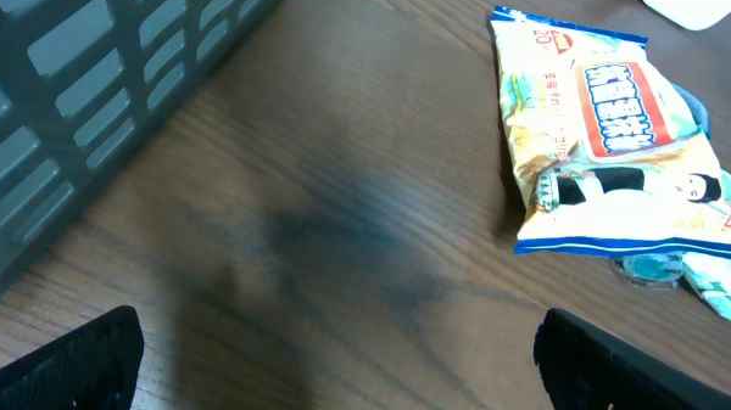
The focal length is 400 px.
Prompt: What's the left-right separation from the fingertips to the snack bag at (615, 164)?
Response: For the snack bag at (615, 164): 16cm to the right.

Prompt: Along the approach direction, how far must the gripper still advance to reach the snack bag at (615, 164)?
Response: 14cm along the approach axis.

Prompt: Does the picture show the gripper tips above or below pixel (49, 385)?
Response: The gripper tips appear above pixel (49, 385) in the picture.

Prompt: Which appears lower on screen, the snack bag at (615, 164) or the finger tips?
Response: The finger tips are lower in the shot.

